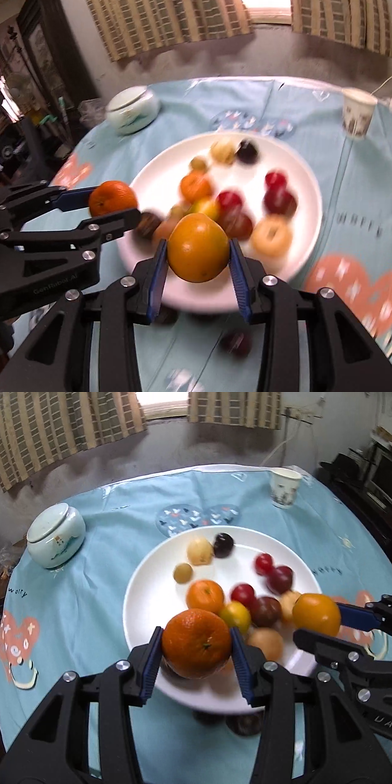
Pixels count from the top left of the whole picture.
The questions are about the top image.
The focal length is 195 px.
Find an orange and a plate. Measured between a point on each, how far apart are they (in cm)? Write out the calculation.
Orange: at (198, 250), depth ≈ 10.2 cm
Plate: at (307, 191), depth ≈ 21.0 cm
Difference in the image plane ≈ 13.5 cm
Depth difference = 21.0 - 10.2 = 10.8 cm
Straight-line distance = √(difference in the image plane² + depth difference²) = √(13.5² + 10.8²) = 17.3 cm
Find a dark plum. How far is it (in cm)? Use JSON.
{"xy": [236, 342], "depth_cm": 13.9}
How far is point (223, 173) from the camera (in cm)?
28.5
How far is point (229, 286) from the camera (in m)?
0.186
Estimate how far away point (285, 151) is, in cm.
24.7
